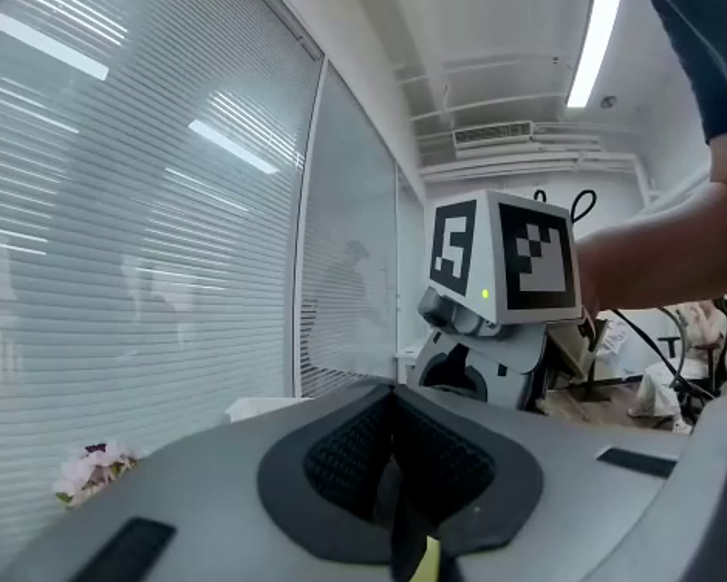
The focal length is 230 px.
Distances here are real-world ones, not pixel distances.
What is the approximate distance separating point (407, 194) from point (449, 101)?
127.7 cm

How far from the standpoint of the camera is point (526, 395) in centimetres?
9.7

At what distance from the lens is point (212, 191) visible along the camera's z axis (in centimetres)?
51.1

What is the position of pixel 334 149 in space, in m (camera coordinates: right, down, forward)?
(-0.144, -0.654, 0.968)

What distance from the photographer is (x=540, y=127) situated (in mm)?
1845

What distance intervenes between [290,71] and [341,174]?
0.492 meters

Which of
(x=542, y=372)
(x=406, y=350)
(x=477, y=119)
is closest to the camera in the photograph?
(x=542, y=372)

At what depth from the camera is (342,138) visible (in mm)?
1023

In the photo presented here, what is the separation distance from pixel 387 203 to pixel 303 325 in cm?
109.1

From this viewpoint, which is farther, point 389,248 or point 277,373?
point 389,248

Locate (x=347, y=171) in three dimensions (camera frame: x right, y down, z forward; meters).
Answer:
(-0.089, -0.595, 1.070)

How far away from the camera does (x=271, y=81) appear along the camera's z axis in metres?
0.607

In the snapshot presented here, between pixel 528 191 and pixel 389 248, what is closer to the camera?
pixel 389 248

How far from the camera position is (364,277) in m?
1.212

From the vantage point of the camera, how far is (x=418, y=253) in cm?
219.4

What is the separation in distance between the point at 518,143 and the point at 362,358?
9.429 ft

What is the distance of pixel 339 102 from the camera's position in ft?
3.236

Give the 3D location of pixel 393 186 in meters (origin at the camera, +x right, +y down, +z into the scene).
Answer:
(0.220, -0.792, 1.641)

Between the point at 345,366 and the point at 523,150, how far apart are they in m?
2.925

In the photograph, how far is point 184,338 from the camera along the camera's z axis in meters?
0.471

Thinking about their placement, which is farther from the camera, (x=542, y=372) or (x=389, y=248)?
(x=389, y=248)

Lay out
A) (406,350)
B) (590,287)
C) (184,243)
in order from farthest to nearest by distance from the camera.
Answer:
(406,350)
(184,243)
(590,287)

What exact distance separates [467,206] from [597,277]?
125 mm
